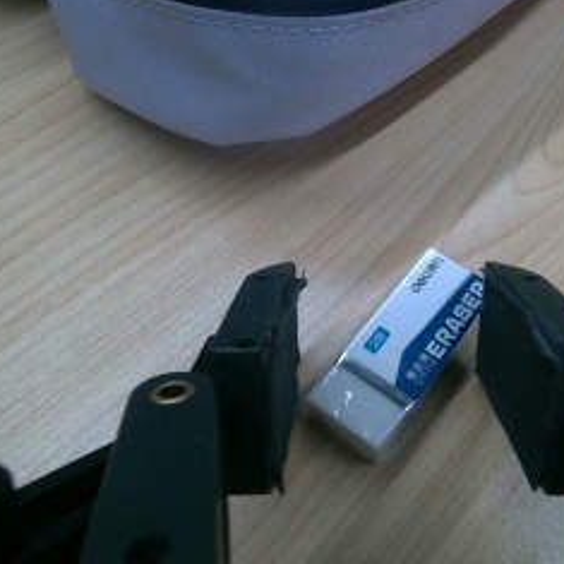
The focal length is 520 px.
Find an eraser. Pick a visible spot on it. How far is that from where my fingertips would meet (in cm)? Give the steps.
Where the fingertips would meet: pixel (382, 310), depth ≈ 11.4 cm
Eraser: pixel (399, 349), depth ≈ 10.4 cm
Ahead = object depth - fingertip depth = 10.4 - 11.4 = -1.0 cm
Right of the fingertips ≈ 0.3 cm
Down from the fingertips ≈ 0.7 cm
Distance = √(ahead² + right² + down²) = √((-1.0)² + 0.3² + 0.7²) = 1.3 cm
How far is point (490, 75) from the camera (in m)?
0.162
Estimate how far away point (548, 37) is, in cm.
17.2
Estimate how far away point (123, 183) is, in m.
0.139
